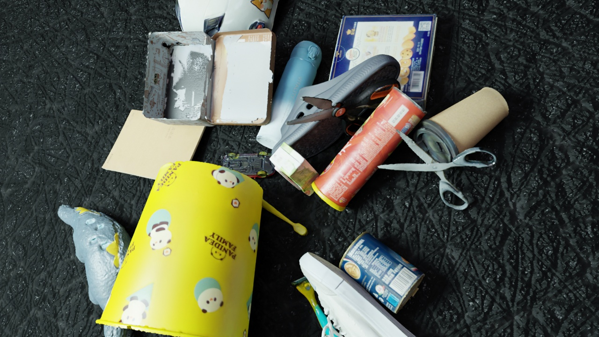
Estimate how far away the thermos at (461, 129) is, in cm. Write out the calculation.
Edge pixels: (422, 149), (503, 97)
Real size across the view ≈ 15.8 cm
Apparent size = √((503 - 422)² + (149 - 97)²) = 96 px
Focal length ≈ 430 px
Depth = focal length · real size / apparent size = 430 · 15.8 / 96 = 70.8 cm
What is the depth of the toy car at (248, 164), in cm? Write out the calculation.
Edge pixels: (222, 165), (271, 163)
Real size across the view ≈ 9.4 cm
Apparent size = √((271 - 222)² + (165 - 163)²) = 49 px
Depth = focal length · real size / apparent size = 430 · 9.4 / 49 = 82.5 cm
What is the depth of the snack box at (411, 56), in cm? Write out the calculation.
Edge pixels: (332, 60), (431, 60)
Real size across the view ≈ 18.8 cm
Apparent size = 431 - 332 = 99 px
Depth = focal length · real size / apparent size = 430 · 18.8 / 99 = 81.7 cm
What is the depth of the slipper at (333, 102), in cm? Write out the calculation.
Edge pixels: (272, 152), (377, 55)
Real size across the view ≈ 25.2 cm
Apparent size = √((377 - 272)² + (152 - 55)²) = 143 px
Depth = focal length · real size / apparent size = 430 · 25.2 / 143 = 75.8 cm
